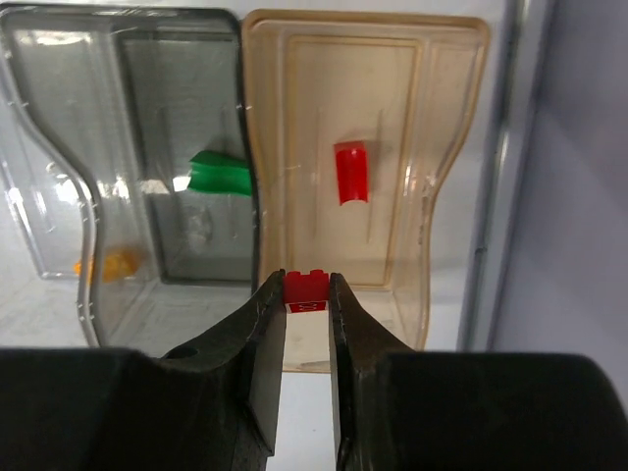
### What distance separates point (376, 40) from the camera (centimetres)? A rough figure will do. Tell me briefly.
Point (376, 40) is at a depth of 18 cm.

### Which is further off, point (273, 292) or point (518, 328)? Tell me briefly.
For point (273, 292) versus point (518, 328), the deeper object is point (518, 328).

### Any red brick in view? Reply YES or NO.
YES

